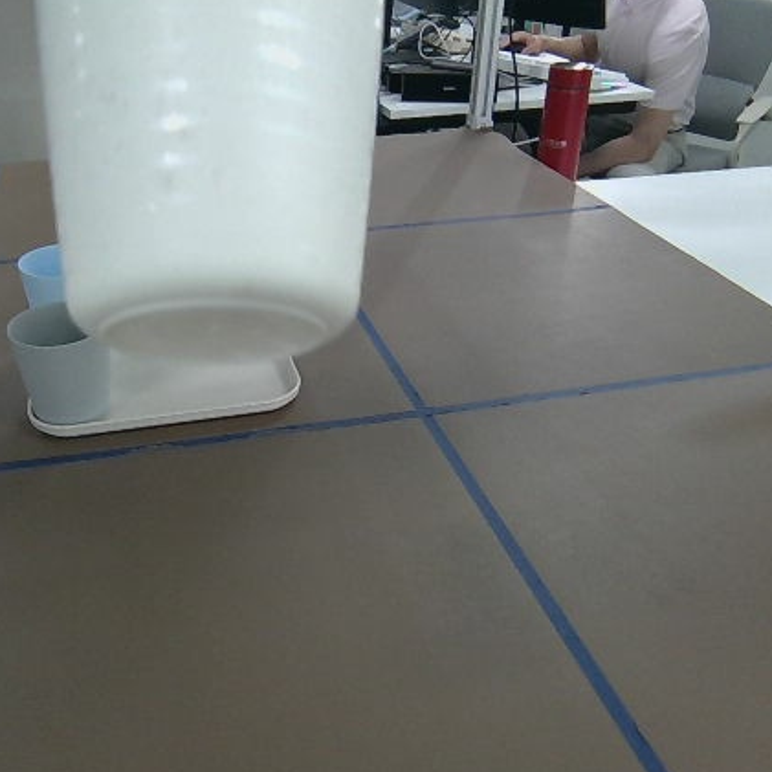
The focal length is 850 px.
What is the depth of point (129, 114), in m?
0.181
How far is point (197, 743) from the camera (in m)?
0.427
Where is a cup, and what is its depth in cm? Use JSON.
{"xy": [63, 365], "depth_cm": 62.9}
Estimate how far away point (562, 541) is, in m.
0.552
